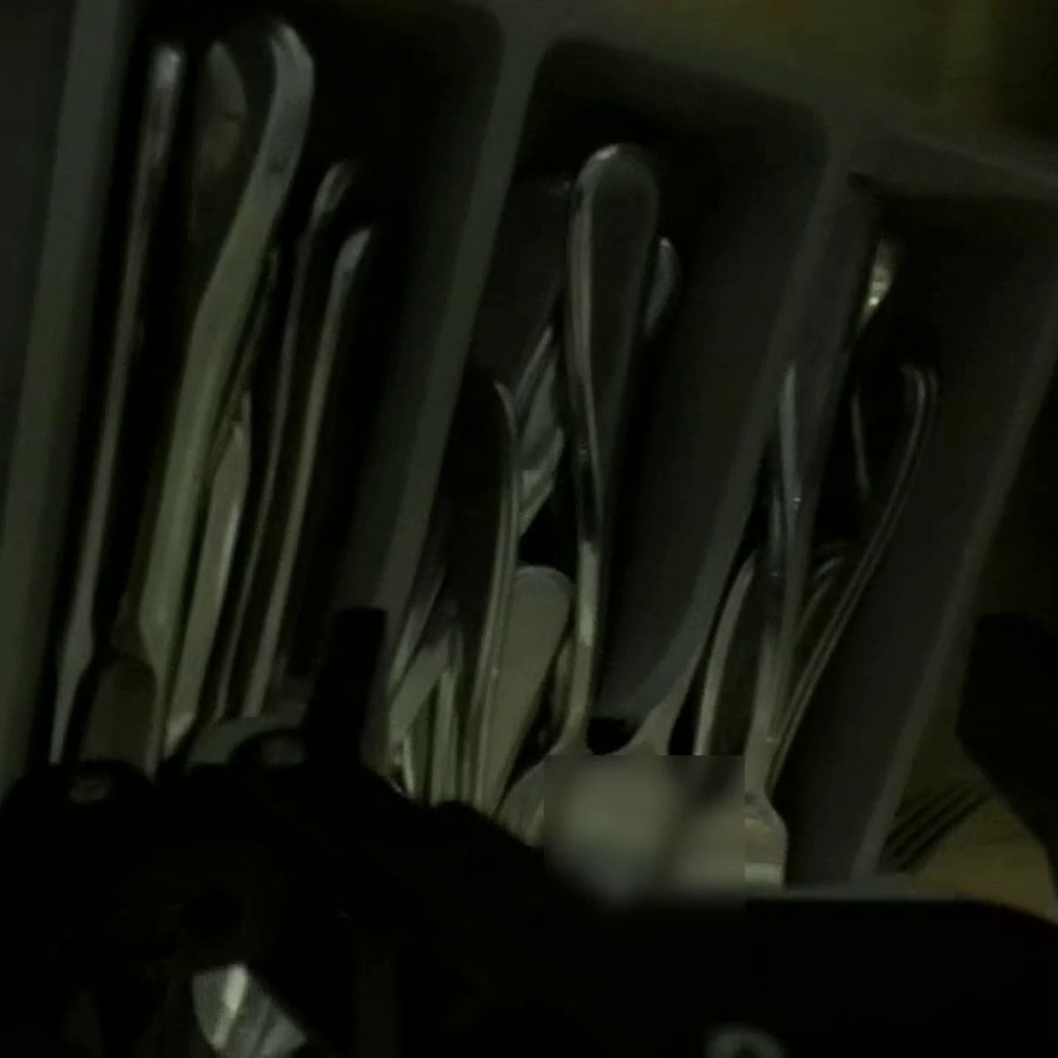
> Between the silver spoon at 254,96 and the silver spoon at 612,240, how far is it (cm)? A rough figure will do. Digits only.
8
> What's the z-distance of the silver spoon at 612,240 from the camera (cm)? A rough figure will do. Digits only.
22
